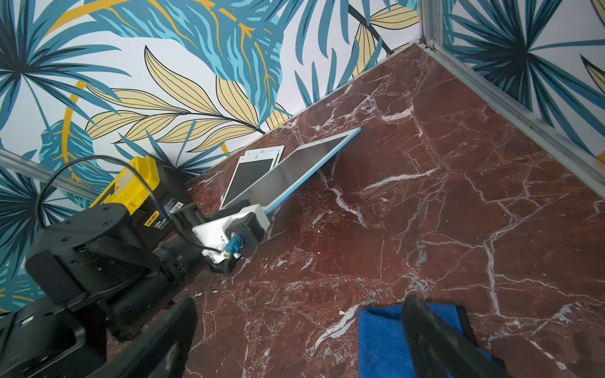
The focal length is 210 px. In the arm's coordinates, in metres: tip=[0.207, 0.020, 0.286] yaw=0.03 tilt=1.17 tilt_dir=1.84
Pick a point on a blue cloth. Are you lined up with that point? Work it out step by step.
Blue cloth: pixel (385, 360)
Going straight down, the gripper lands at: (396, 340)
Gap right in the picture ≈ -0.019 m
Gap up in the picture ≈ -0.019 m
Picture right, in the arm's axes = (cos(yaw), sin(yaw)) = (cos(0.03), sin(0.03)) = (1.000, 0.030)
Picture up, in the arm's axes = (-sin(yaw), cos(yaw)) = (-0.030, 1.000)
Move = gap right × picture right + gap up × picture up = -0.019 × (1.000, 0.030) + (-0.019) × (-0.030, 1.000) = (-0.018, -0.020) m
Goal = tip + move = (0.207, 0.020) + (-0.018, -0.020) = (0.189, 0.000) m
Distance to move = √((-0.018)² + (-0.020)²) = 0.027 m
Lined up (within 0.02 m)? 0.027 ≥ 0.02, so no
